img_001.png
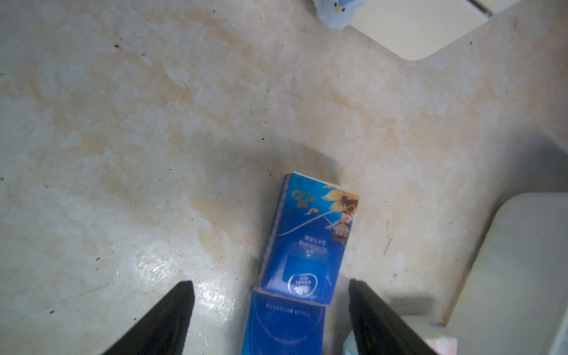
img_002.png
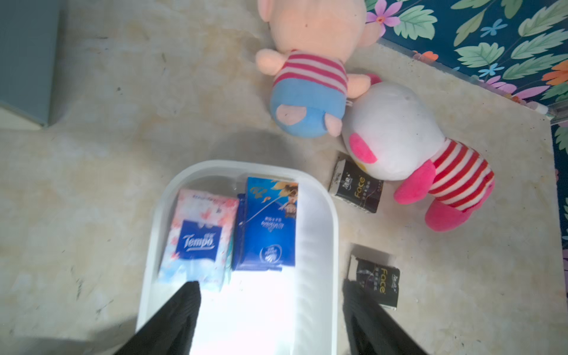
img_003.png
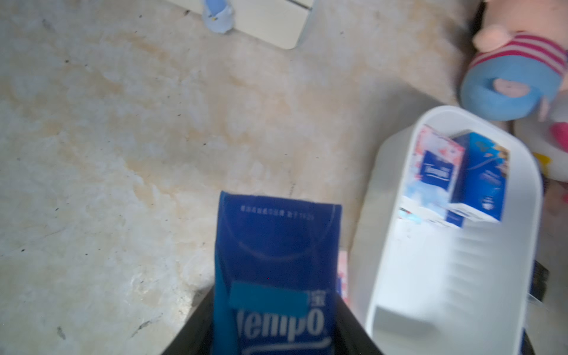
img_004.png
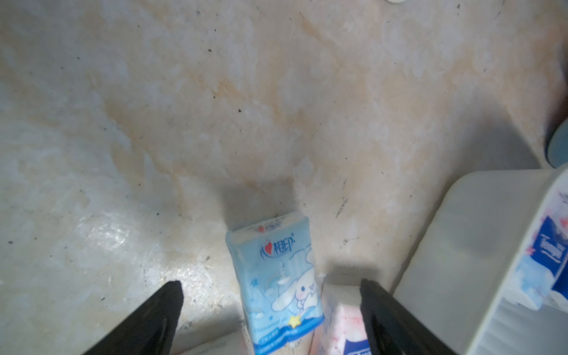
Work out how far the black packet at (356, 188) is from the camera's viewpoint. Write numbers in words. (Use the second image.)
Twenty-five centimetres.
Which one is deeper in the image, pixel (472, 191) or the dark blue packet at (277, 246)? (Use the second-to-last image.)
Pixel (472, 191).
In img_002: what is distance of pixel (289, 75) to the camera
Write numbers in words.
Twenty-one centimetres.
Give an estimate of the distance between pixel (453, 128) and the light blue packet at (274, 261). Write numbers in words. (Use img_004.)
Twenty centimetres.
